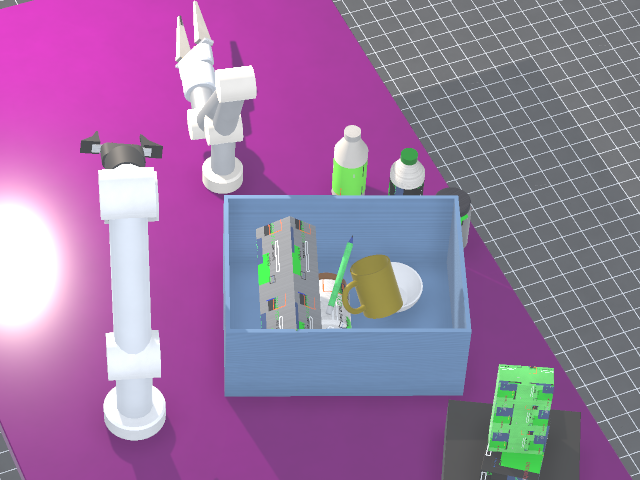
[request] What's the distance to the bottle at (350, 163) from the camera position? (Unit: meters)
[reply] 4.37
[request] Let me check the distance from the pen at (339, 276) to the bottle at (350, 163). (Unit: meters)
[reply] 0.28
[request] So how far away from us is the pen at (339, 276) in this picture? (Unit: meters)
[reply] 4.17
[request] depth of the mug at (374, 287)
(Unit: meters)
[reply] 4.16
[request] Guess how far the spot at (149, 385) is from the lens. (Unit: meters)
[reply] 4.03
[request] distance from camera to the box at (521, 409)? (Unit: meters)
[reply] 3.87
